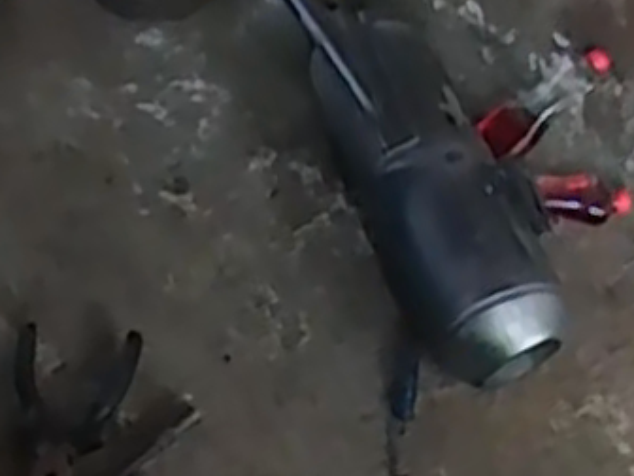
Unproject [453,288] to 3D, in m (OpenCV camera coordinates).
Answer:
(0.100, 0.036, 0.910)

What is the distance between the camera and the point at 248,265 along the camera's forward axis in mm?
1020

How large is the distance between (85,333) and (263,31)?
0.384 m

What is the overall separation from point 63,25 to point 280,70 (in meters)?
0.215

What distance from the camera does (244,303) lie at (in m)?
1.002

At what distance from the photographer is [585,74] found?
1.103 meters

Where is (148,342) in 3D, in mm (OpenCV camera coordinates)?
(-128, 79, 943)

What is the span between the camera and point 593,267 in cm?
105.3

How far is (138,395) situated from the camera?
916mm

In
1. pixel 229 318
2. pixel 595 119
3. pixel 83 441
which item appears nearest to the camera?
pixel 83 441

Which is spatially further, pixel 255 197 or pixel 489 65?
pixel 489 65

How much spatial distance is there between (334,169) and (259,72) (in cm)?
12.4

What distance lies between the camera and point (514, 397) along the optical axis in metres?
0.981

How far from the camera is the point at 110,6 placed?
121.1cm

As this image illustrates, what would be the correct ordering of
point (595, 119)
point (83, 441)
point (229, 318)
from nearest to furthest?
point (83, 441)
point (229, 318)
point (595, 119)

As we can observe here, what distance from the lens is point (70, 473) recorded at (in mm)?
887

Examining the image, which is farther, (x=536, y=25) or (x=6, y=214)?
(x=536, y=25)

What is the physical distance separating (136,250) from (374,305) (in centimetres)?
19.9

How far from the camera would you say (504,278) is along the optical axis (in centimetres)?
90.2

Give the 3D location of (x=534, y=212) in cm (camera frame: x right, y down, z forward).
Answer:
(16.6, -1.9, 94.9)

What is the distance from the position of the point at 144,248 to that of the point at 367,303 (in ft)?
0.613

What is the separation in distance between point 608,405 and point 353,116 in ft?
1.010
